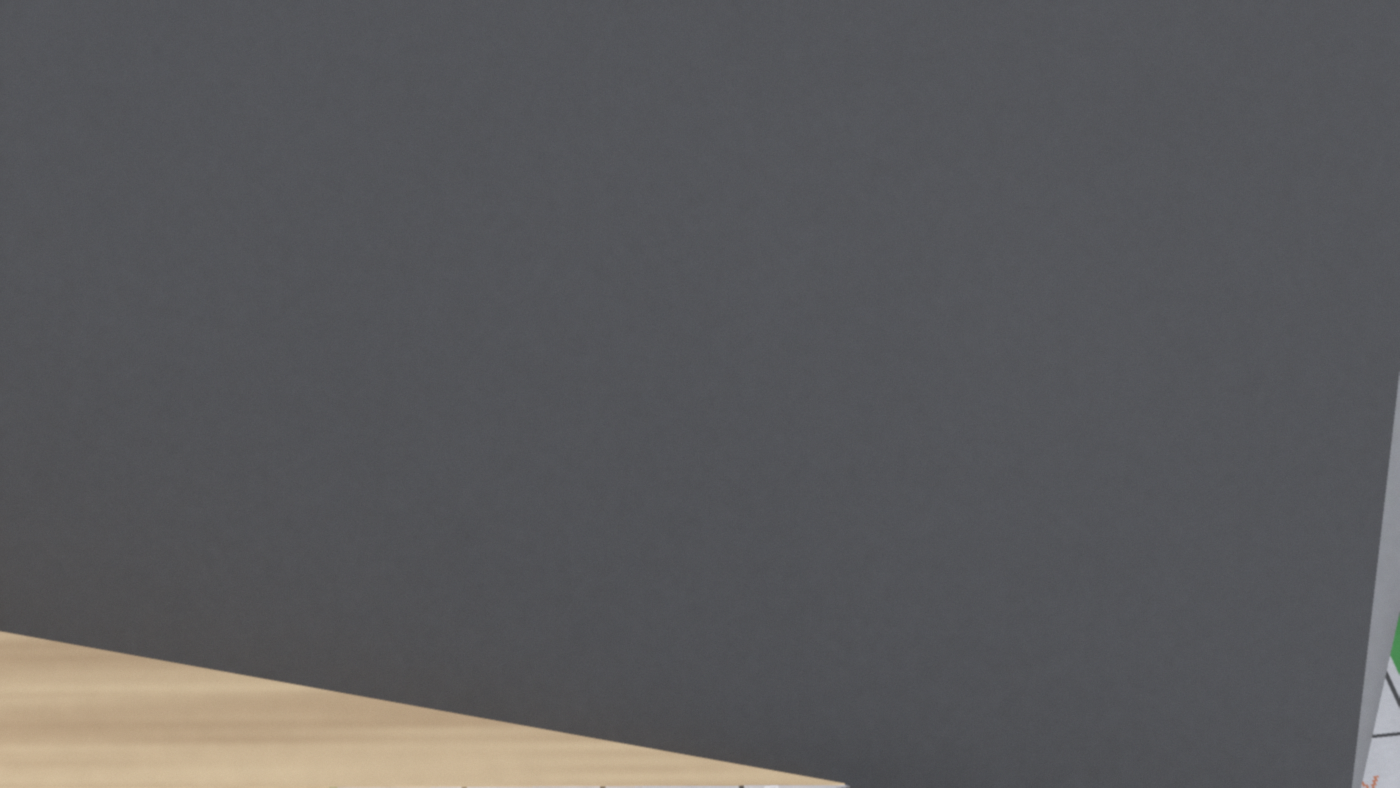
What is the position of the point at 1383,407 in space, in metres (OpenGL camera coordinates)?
(0.082, -0.002, -0.436)

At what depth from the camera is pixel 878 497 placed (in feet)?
1.526

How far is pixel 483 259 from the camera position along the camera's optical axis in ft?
1.517

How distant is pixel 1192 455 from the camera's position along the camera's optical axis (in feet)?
1.469

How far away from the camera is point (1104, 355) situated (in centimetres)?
44.3

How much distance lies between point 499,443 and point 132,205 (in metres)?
0.057

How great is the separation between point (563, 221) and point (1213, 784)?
0.370 feet

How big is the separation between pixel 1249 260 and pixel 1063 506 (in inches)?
1.77

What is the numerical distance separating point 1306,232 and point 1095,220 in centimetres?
2.5

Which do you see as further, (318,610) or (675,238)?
(318,610)

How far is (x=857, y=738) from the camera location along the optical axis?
489mm

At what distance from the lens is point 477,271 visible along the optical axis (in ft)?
1.521

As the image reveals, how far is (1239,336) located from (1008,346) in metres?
0.029

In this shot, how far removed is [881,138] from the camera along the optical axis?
43.5 centimetres

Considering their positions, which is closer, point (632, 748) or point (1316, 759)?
point (1316, 759)

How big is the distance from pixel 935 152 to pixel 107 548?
143mm

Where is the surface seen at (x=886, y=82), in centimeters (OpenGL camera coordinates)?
(2.2, 3.7, -43.1)

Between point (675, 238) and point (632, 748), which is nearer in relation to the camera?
point (675, 238)

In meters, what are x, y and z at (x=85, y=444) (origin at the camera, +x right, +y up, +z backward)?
(-0.084, -0.007, -0.499)

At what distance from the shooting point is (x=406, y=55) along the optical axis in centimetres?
44.8

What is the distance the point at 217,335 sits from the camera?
18.96 inches
